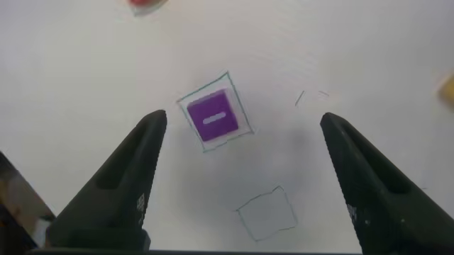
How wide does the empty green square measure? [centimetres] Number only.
4.9
